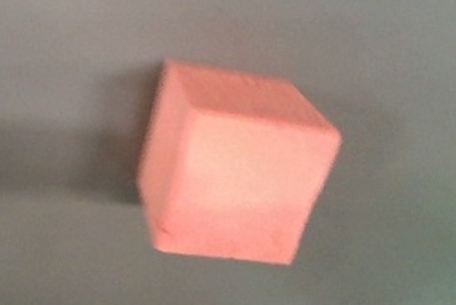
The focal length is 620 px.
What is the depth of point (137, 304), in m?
0.351
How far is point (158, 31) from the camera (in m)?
0.271
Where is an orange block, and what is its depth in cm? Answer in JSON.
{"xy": [239, 152], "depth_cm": 23.1}
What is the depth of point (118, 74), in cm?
28.0
